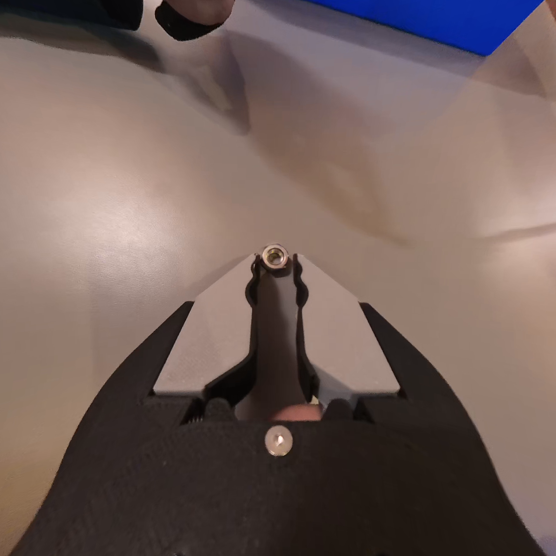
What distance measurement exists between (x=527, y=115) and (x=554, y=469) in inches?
11.68

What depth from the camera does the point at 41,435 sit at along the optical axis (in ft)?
0.383

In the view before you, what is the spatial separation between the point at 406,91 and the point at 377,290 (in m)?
0.193

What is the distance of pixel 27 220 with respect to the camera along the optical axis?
0.466ft

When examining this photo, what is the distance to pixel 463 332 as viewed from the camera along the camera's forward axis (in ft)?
0.532

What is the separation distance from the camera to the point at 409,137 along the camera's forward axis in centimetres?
20.2

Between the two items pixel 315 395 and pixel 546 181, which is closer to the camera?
pixel 315 395

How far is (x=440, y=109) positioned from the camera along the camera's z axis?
0.706 ft

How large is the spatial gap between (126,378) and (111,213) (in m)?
0.127

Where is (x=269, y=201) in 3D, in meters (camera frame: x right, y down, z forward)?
(-0.007, -0.055, 0.168)

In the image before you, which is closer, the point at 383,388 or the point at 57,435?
the point at 383,388

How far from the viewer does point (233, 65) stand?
0.196 m

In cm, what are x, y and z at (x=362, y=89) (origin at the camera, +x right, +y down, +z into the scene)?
(7.4, -16.6, 20.8)

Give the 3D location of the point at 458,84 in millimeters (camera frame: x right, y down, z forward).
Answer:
(172, -185, 227)

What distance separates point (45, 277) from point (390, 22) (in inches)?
14.14

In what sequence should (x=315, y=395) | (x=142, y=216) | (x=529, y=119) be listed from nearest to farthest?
(x=315, y=395) < (x=142, y=216) < (x=529, y=119)

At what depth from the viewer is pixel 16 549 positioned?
0.039 m

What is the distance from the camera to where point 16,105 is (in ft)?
0.524

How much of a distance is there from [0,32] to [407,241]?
0.336m

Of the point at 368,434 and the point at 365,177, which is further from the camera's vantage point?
the point at 365,177

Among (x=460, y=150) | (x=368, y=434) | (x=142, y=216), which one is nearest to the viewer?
(x=368, y=434)

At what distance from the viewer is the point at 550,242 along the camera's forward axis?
19.3 cm

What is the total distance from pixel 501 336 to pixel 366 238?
11.5 cm
